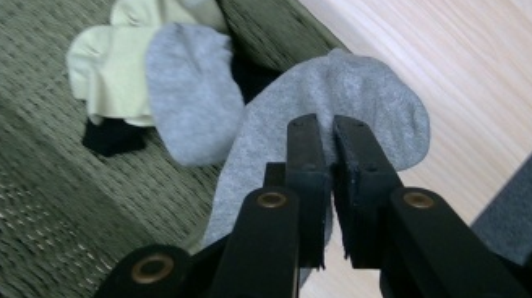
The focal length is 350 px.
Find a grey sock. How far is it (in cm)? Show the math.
Location: (195, 97)
Edge pixels: (178, 24), (210, 163)
Size in the image = √((210 − 178)² + (163 − 24)²) = 143 px
True size ≈ 11.5 cm
Distance = focal length × true size ÷ size in the image = 350 × 11.5 ÷ 143 = 28.1 cm
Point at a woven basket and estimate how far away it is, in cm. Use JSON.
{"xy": [57, 208], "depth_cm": 31.9}
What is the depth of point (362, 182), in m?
0.08
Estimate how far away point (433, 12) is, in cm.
34.1
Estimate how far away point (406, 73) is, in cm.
33.9
